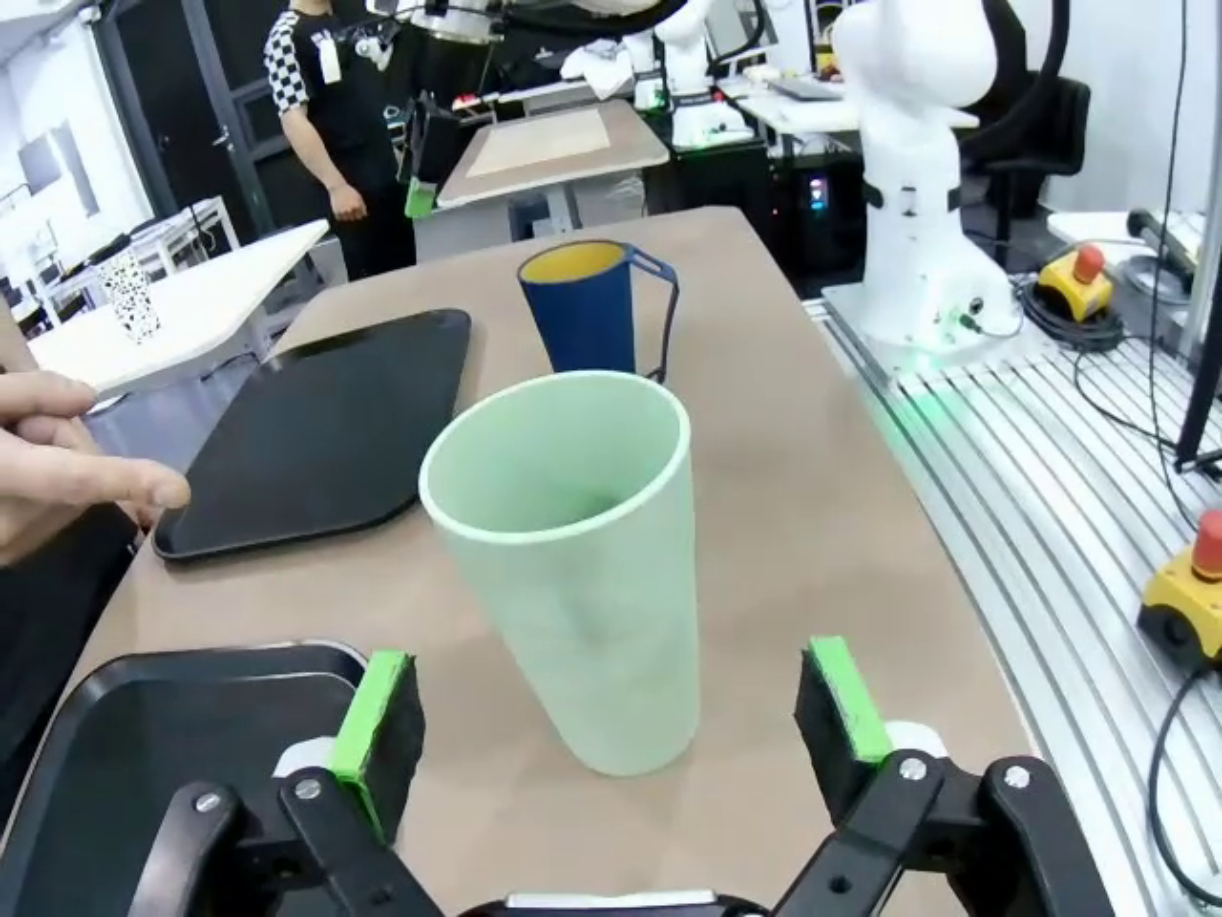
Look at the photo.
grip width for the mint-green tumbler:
7.4 cm.
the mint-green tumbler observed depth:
26.5 cm.
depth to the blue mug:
43.6 cm.
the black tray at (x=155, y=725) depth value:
34.1 cm.
